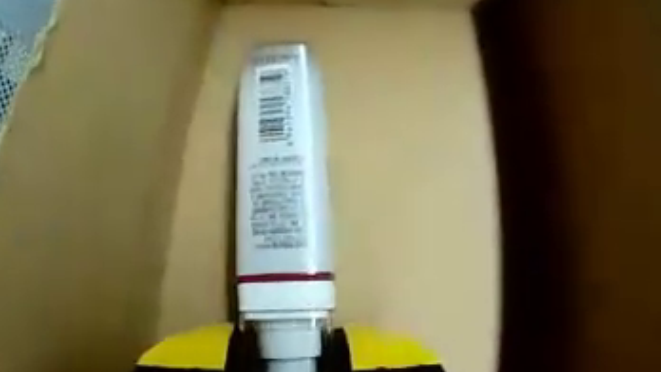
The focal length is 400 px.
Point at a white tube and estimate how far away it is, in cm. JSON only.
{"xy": [282, 194], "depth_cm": 11.3}
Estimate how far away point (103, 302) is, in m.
0.10
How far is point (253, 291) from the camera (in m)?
0.10
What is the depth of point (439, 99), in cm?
15.0
